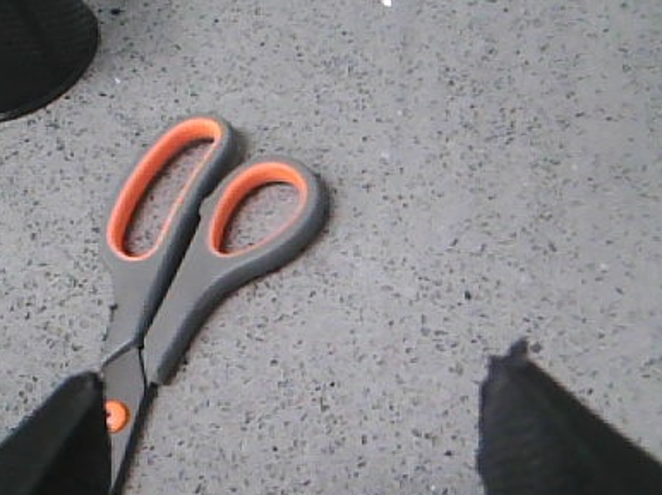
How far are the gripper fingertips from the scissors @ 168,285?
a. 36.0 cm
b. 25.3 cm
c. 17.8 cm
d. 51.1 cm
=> c
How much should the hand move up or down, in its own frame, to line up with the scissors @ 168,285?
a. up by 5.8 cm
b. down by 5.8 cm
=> b
